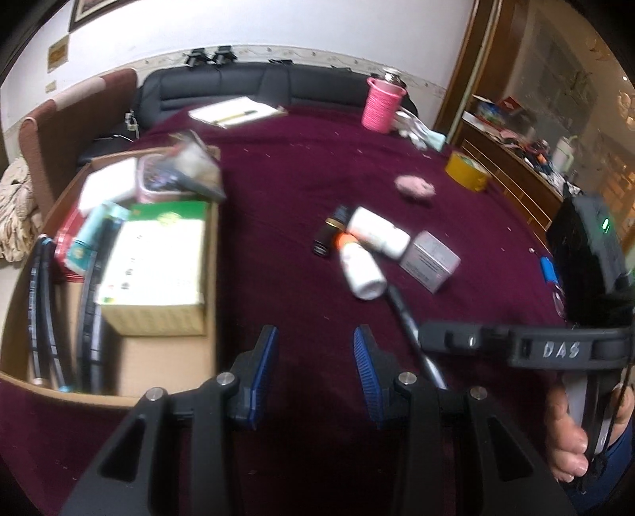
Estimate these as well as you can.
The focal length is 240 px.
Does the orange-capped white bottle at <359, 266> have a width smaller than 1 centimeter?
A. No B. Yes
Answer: A
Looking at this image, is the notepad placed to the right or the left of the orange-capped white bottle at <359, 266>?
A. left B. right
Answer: A
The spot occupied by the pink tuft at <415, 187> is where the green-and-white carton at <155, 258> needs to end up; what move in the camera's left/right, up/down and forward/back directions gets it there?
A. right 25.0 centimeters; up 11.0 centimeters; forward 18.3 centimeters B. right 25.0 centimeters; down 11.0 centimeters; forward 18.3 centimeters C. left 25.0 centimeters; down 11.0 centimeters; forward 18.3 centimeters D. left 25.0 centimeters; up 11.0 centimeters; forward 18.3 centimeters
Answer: A
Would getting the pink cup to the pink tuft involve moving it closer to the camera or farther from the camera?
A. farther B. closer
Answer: B
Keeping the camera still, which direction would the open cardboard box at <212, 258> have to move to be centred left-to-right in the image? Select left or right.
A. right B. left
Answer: A
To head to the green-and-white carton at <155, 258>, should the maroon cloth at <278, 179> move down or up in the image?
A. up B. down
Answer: B
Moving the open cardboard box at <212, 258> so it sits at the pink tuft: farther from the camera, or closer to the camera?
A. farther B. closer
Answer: A
